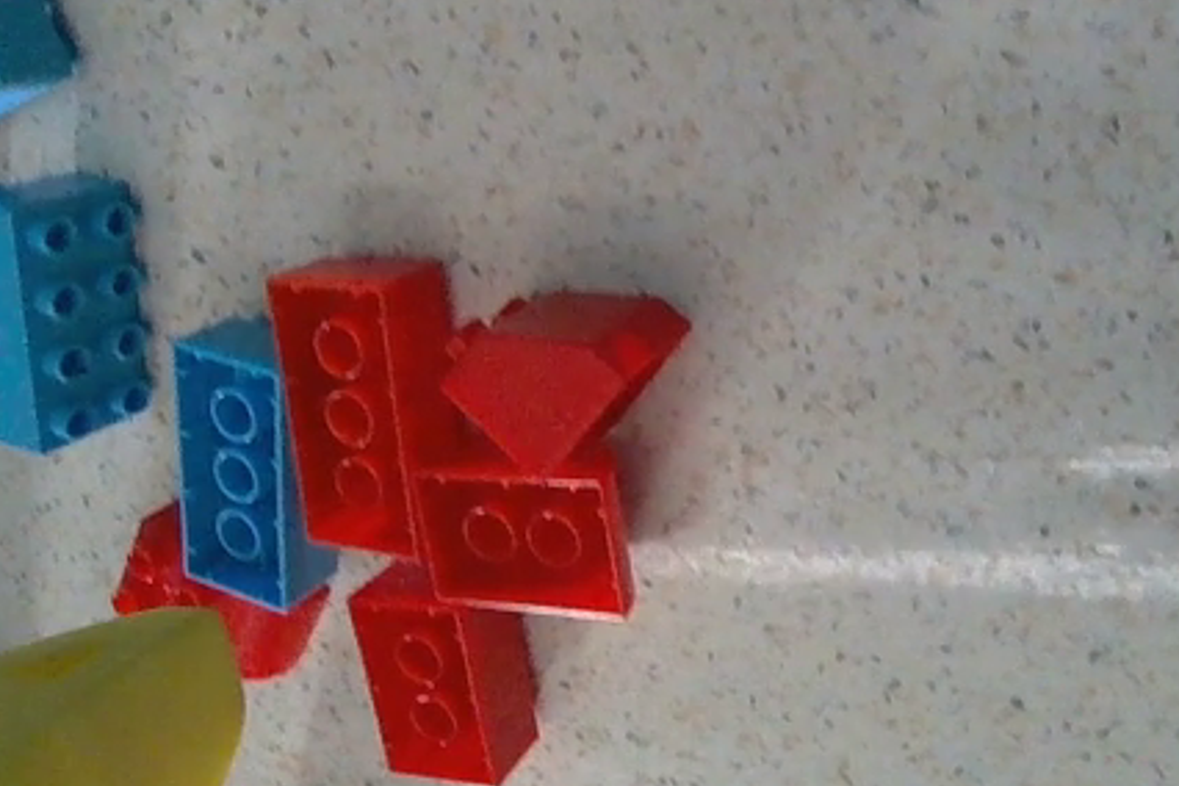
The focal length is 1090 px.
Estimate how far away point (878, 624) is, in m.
0.230
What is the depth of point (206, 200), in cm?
26.5
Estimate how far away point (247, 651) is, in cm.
28.0
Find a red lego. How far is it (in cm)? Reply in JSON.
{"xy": [452, 673], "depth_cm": 24.6}
